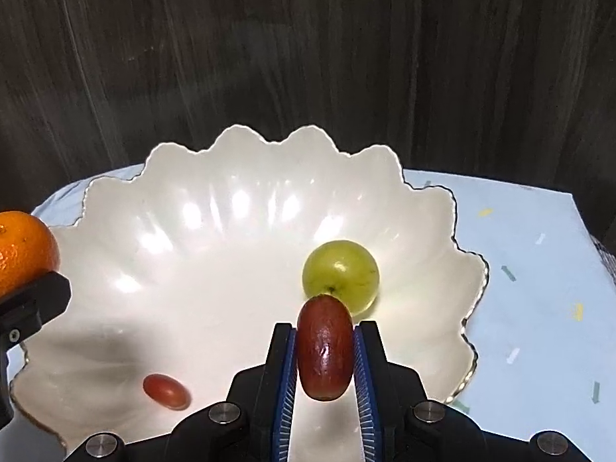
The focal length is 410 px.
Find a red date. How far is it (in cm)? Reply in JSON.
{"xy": [324, 357], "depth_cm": 11.3}
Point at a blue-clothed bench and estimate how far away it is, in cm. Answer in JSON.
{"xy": [536, 286], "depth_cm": 27.2}
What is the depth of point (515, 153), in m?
0.438
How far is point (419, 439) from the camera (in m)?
0.074
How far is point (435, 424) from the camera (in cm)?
7.5
